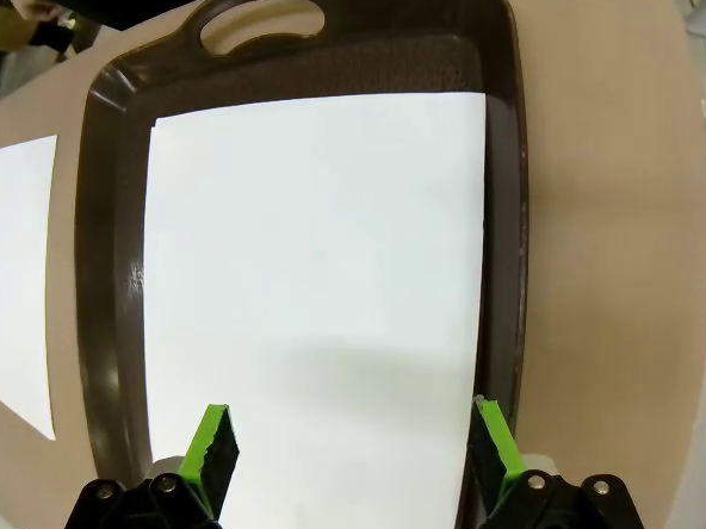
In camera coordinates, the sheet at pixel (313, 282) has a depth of 22.1 cm.
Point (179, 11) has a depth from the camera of 26.1 cm.
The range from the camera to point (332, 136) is 21.6 cm.
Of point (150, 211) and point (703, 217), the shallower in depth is point (703, 217).
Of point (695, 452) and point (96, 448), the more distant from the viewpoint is point (96, 448).
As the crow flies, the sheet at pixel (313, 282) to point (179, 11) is 22.8 cm.
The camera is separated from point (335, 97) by 21.7 cm.
